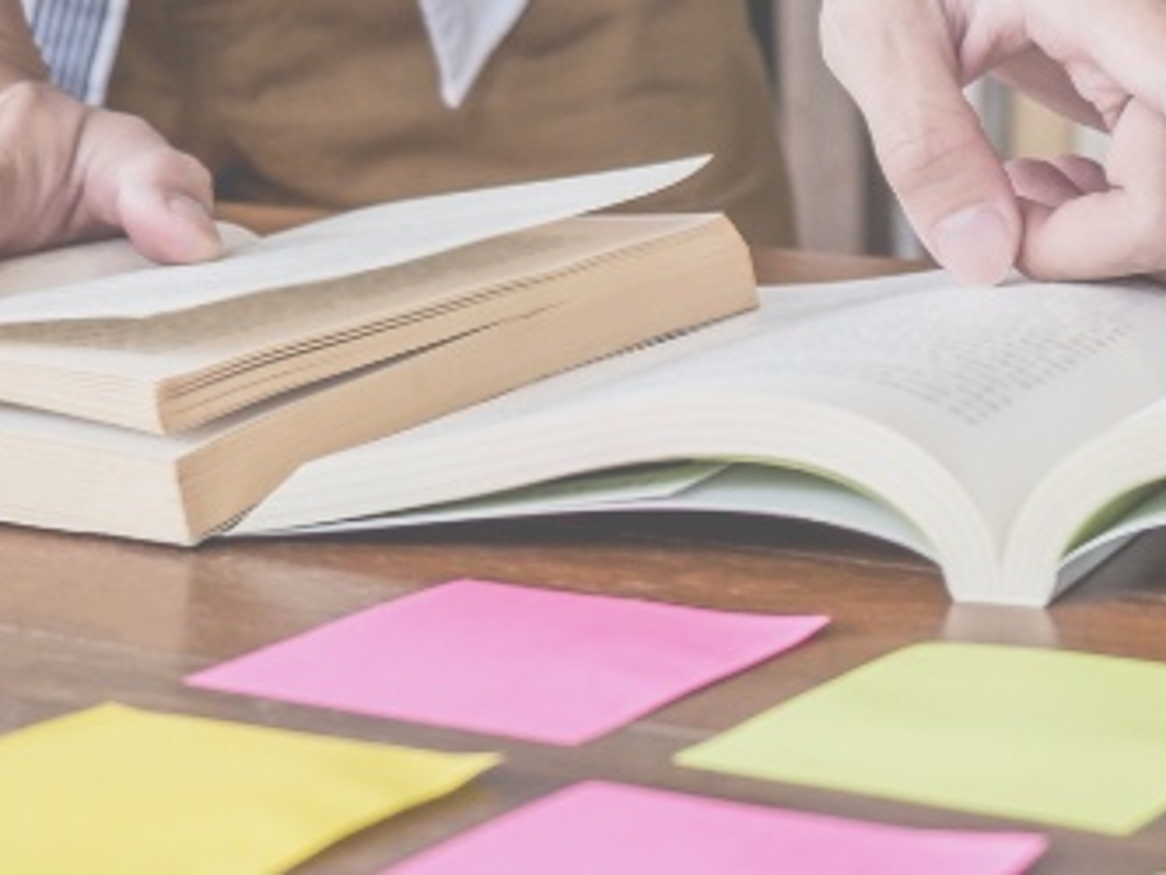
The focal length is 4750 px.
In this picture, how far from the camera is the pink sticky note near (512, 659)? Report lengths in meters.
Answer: 0.785 m.
